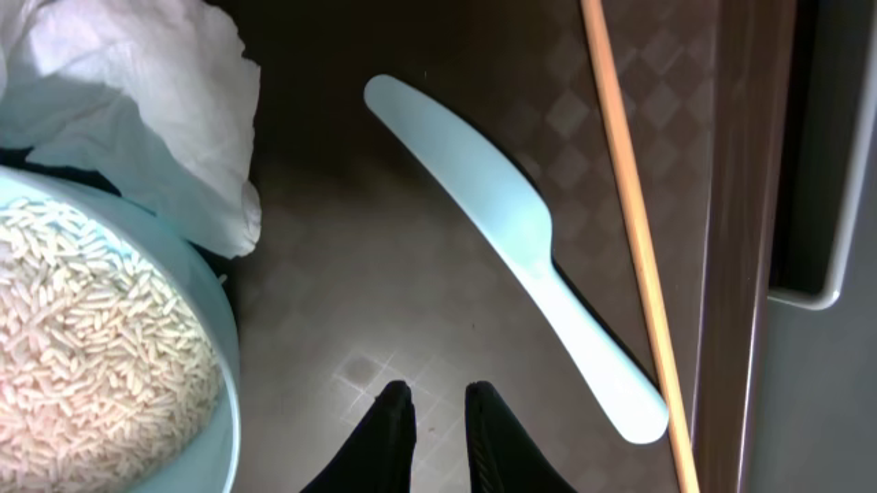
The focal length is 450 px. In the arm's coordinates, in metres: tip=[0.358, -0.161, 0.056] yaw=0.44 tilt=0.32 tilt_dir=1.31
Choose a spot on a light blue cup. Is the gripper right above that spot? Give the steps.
Light blue cup: at (202, 470)
Going straight down, the gripper lands at: (402, 309)
Error right in the image ≈ -0.063 m
Error up in the image ≈ -0.040 m
Image right, in the arm's axes = (cos(yaw), sin(yaw)) = (cos(0.44), sin(0.44)) = (0.905, 0.426)
Image up, in the arm's axes = (-sin(yaw), cos(yaw)) = (-0.426, 0.905)
Move = error right × image right + error up × image up = -0.063 × (0.905, 0.426) + (-0.040) × (-0.426, 0.905) = (-0.040, -0.063) m
Goal = tip + move = (0.358, -0.161) + (-0.040, -0.063) = (0.318, -0.224) m
Distance to move = √((-0.040)² + (-0.063)²) = 0.075 m
Lined up (within 0.02 m)? 0.075 ≥ 0.02, so no
